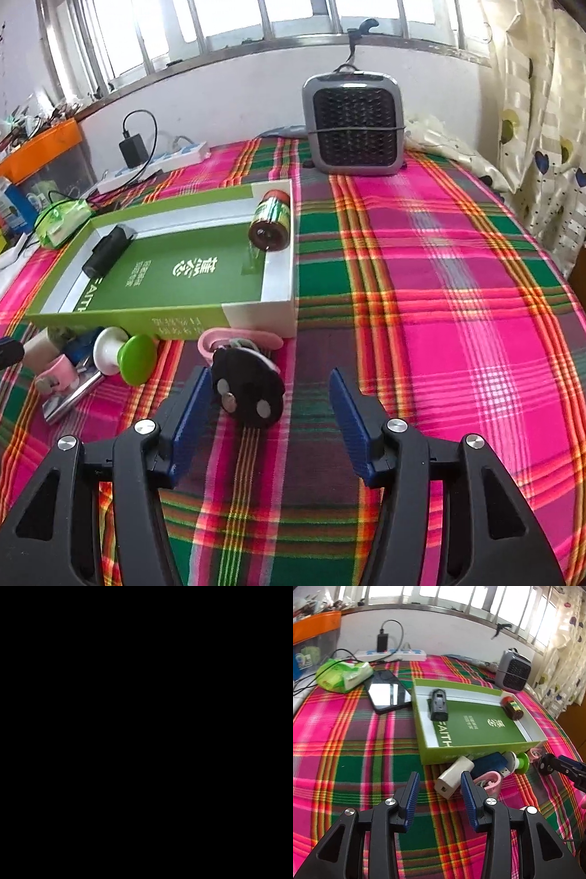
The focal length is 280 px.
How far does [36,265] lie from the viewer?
312mm

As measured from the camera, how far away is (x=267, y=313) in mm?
153

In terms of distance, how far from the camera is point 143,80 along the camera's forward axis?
0.424 meters

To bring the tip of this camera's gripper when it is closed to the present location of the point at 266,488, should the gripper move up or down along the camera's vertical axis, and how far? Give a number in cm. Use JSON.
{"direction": "down", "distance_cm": 5.2}

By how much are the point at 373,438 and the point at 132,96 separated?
0.742m

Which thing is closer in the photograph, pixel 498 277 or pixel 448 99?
pixel 498 277

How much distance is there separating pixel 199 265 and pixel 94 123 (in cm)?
64.6

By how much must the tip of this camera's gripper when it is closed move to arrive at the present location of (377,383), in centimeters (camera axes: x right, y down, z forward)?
(5.8, 0.8, 1.4)

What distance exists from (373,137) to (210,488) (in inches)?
13.81

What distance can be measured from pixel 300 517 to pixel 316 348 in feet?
0.317

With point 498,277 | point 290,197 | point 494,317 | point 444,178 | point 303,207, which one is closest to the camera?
point 494,317

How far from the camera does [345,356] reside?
0.513 ft

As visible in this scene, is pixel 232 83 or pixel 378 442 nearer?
pixel 378 442

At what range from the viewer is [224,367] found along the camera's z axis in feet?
0.428

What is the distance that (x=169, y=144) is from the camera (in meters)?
0.544

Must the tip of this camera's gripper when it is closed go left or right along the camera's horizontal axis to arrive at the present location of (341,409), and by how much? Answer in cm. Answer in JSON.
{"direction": "right", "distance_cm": 2.9}

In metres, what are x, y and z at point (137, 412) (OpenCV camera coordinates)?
(-0.096, 0.074, 0.141)

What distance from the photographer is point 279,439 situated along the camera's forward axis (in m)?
0.126

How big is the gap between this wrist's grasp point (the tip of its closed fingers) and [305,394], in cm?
2.7

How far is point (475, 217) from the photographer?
0.792 feet

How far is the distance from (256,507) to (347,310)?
0.129 m

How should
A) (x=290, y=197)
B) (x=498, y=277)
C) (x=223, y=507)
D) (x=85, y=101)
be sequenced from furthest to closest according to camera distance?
(x=85, y=101), (x=290, y=197), (x=498, y=277), (x=223, y=507)

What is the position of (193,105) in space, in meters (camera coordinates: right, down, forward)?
(-0.207, -0.415, 0.481)

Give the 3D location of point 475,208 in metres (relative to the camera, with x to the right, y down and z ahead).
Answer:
(0.207, -0.096, 0.254)

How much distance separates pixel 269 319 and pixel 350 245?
106 mm

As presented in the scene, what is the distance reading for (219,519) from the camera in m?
0.097
